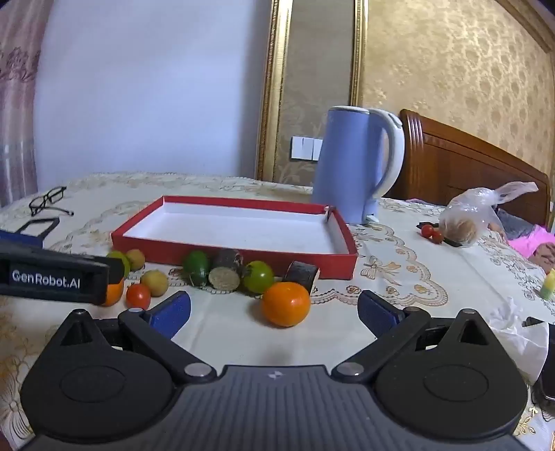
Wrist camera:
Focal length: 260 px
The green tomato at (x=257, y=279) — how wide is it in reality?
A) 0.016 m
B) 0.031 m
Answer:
B)
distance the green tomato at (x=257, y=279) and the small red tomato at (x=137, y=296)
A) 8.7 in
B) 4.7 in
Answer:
B)
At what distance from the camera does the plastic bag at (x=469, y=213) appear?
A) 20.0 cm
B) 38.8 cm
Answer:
B)
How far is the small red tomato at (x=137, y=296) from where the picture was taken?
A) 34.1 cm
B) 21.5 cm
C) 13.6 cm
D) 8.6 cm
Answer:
B)
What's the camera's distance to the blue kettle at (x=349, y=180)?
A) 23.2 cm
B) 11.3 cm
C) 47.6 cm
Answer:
C)
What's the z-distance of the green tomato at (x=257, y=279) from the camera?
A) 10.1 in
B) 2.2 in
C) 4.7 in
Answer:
A)
